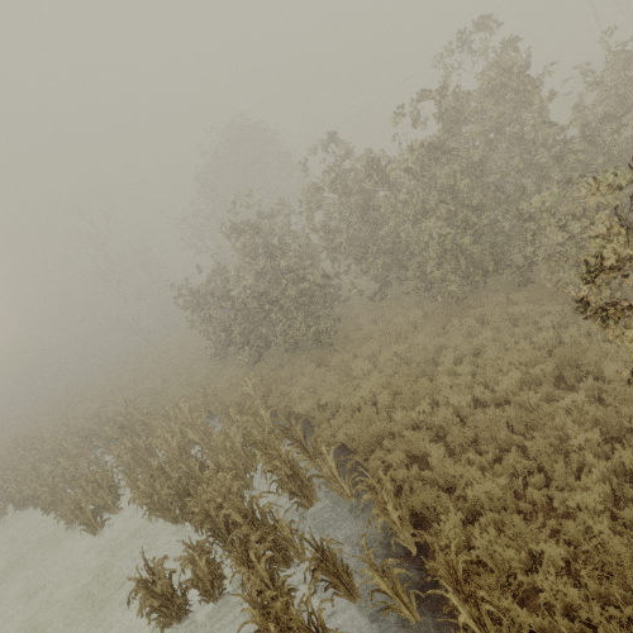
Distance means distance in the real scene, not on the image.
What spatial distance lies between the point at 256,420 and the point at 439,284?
7.16 meters

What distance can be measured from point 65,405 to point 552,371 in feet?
108

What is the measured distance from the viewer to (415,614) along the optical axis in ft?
20.6

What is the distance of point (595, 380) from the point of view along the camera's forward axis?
8.52 meters

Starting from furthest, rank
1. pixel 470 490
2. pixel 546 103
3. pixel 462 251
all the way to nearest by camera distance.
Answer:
1. pixel 462 251
2. pixel 546 103
3. pixel 470 490

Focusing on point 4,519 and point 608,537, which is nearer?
point 608,537

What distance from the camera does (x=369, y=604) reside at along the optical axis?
6.94 metres

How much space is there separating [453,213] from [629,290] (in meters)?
4.46

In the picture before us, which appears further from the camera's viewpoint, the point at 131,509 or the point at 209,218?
the point at 209,218

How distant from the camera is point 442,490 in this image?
808 centimetres

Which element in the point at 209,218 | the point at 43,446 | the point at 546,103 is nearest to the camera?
the point at 546,103

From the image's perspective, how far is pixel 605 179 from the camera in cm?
457

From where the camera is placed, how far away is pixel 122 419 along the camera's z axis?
17.2 metres

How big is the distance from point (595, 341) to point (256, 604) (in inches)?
327

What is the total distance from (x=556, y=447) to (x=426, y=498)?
8.14 ft

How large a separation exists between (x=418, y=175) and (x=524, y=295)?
4594 millimetres

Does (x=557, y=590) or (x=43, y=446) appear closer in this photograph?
(x=557, y=590)

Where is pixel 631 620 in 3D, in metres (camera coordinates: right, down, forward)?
(3.56, 3.45, 5.29)

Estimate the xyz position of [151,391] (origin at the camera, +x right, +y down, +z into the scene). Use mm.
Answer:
(-9215, 4103, 22082)

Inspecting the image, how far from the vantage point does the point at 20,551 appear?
595 inches

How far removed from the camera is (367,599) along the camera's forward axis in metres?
7.03

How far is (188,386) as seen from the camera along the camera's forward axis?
20818mm
